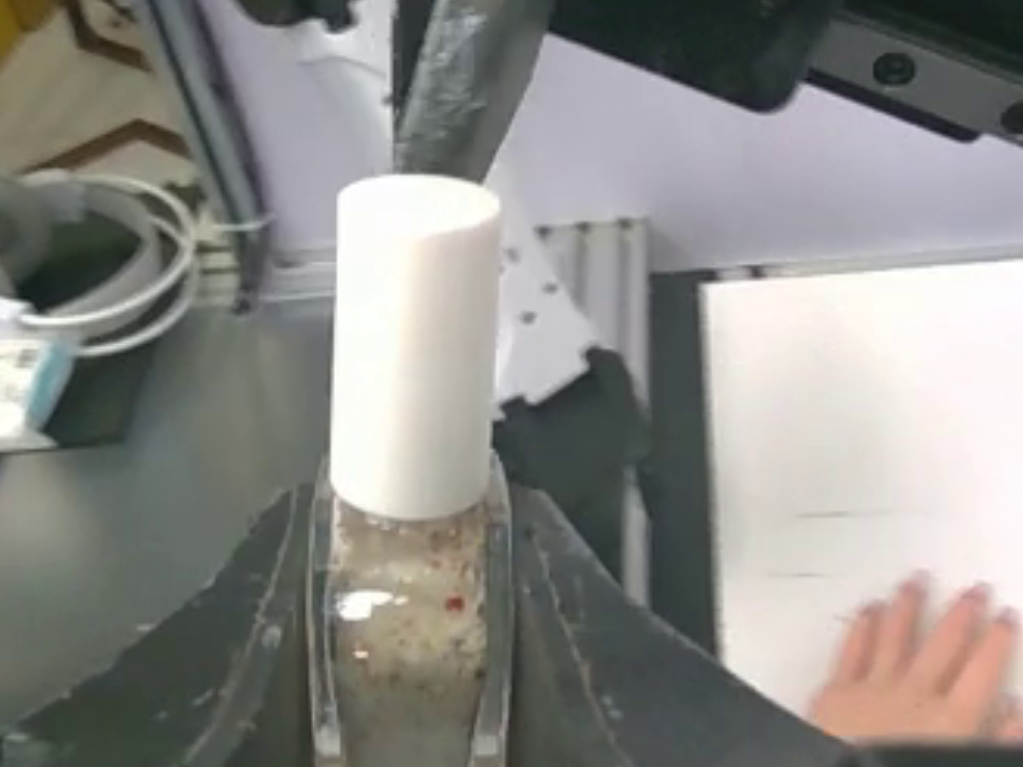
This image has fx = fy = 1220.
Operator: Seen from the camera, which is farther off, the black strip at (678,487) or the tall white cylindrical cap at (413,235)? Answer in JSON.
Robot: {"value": "black strip"}
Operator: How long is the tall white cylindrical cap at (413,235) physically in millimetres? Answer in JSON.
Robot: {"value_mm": 32}
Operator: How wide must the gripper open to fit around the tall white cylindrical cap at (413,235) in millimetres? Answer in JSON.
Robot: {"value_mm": 15}
